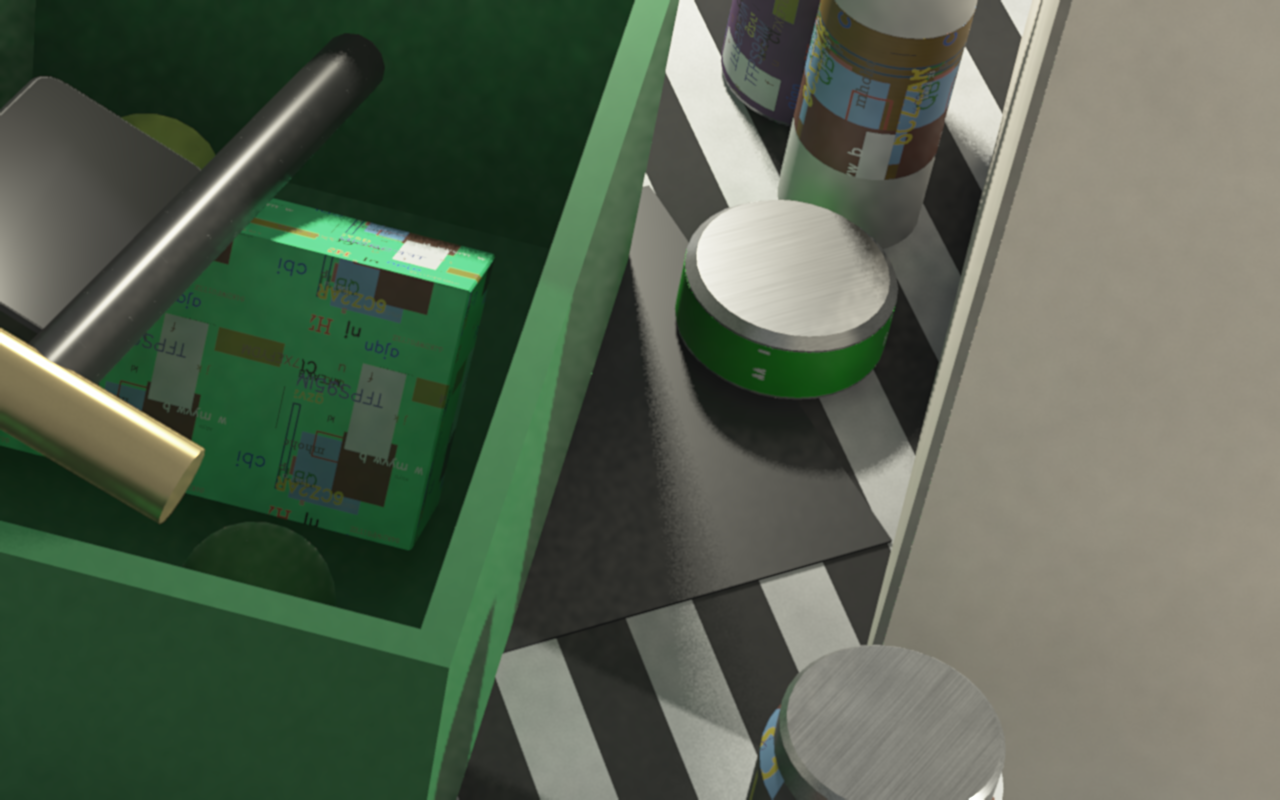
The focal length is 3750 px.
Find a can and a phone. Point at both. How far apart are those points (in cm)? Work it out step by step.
Can: at (785, 299), depth ≈ 146.1 cm
Phone: at (71, 197), depth ≈ 129.0 cm
Difference across the image ≈ 25.4 cm
Depth difference = 146.1 - 129.0 = 17.1 cm
Straight-line distance = √(difference across the image² + depth difference²) = √(25.4² + 17.1²) = 30.6 cm
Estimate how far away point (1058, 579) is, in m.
1.247
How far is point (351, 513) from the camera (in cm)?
134.2
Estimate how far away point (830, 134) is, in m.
1.504
